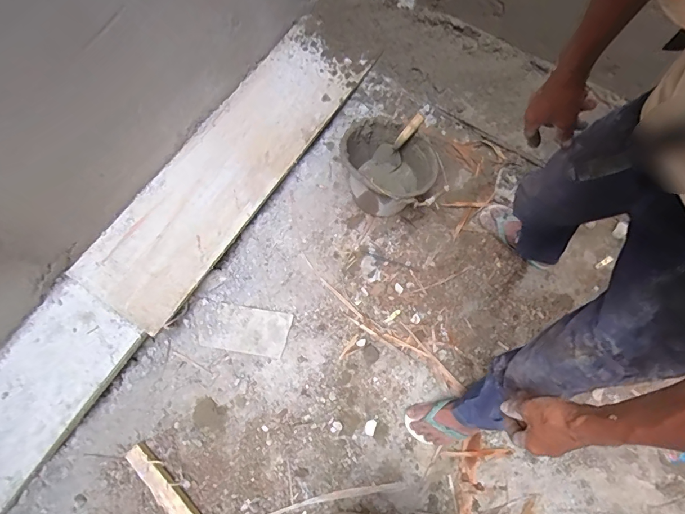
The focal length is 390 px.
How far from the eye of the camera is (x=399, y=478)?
1067 mm

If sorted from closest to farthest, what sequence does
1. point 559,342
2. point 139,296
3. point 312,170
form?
point 559,342, point 139,296, point 312,170

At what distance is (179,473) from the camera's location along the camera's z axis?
111.5cm

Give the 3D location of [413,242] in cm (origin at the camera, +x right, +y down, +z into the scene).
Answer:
(24.3, -4.8, 134.1)

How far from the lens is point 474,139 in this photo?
4.740 feet

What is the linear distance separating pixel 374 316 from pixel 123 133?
957 millimetres

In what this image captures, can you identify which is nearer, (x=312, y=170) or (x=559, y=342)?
(x=559, y=342)

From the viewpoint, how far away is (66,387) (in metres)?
1.118

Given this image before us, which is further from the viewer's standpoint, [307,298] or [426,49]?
[426,49]

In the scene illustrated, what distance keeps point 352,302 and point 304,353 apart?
221 millimetres

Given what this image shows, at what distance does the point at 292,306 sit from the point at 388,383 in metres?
0.381

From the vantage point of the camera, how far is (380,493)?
1.054 metres

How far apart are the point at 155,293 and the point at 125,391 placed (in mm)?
315

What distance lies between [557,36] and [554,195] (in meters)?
0.946

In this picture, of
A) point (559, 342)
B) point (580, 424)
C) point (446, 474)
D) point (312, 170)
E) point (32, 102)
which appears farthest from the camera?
point (312, 170)

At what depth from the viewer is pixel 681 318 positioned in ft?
1.463

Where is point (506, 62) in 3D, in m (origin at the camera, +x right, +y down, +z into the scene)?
(0.599, -0.707, 1.456)

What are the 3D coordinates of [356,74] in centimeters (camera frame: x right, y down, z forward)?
(5.5, -69.5, 152.1)

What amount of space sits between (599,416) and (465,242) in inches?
36.23

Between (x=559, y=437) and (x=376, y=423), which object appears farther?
(x=376, y=423)

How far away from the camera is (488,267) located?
1.285m

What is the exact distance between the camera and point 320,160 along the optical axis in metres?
1.449

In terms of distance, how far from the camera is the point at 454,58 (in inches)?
59.38
